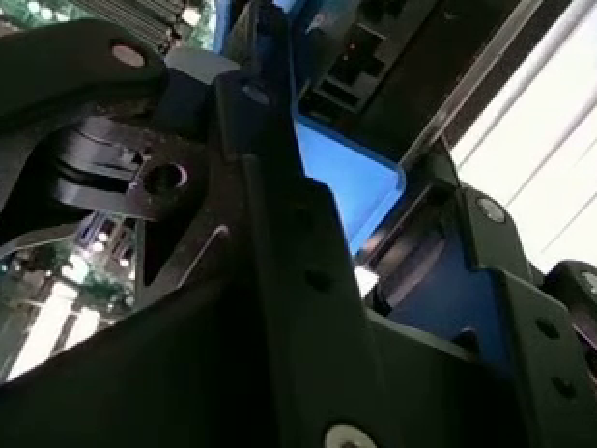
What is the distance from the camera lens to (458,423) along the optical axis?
0.086 meters

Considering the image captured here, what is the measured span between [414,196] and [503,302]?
0.040m

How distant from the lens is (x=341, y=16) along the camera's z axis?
0.439 ft

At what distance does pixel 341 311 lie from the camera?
0.267ft

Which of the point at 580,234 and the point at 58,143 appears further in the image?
the point at 580,234

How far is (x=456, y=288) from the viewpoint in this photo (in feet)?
0.372

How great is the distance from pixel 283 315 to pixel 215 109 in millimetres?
42

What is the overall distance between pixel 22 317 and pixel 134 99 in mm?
396

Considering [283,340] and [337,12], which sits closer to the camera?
[283,340]

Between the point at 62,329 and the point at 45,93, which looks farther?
the point at 62,329

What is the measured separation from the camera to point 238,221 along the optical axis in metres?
0.090

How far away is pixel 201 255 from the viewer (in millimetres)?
98

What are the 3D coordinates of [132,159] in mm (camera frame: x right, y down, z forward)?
(-23, -9, 106)

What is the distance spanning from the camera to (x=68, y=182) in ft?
0.338

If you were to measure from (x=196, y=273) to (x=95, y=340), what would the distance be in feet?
0.084

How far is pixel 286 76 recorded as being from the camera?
126 mm

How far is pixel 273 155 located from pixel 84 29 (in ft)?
0.105

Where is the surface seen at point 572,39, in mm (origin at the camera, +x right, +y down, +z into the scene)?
(150, -101, 413)

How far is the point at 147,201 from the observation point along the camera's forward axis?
110mm

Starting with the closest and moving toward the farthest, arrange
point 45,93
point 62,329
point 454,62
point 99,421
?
point 99,421
point 45,93
point 454,62
point 62,329

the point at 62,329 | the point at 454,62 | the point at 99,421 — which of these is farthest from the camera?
the point at 62,329

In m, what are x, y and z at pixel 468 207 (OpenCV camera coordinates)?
(0.028, -0.003, 0.126)
